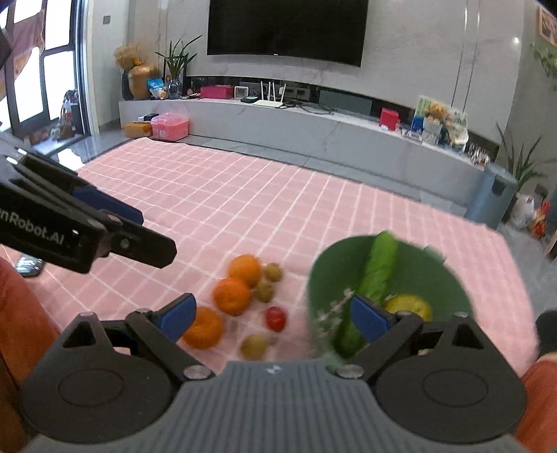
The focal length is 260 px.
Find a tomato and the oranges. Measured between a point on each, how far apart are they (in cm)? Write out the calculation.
Tomato: at (275, 317), depth ≈ 28.0 cm
Oranges: at (231, 296), depth ≈ 27.9 cm
Offset in the image plane ≈ 5.4 cm
Depth offset = 28.0 - 27.9 = 0.1 cm
Total distance = √(offset in the image plane² + depth offset²) = √(5.4² + 0.1²) = 5.4 cm
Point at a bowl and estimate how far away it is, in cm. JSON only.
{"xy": [449, 278], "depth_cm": 26.1}
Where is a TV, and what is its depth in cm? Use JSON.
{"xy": [287, 29], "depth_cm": 140.2}
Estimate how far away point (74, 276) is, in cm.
31.0
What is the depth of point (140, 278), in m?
0.327
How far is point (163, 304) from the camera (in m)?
0.301
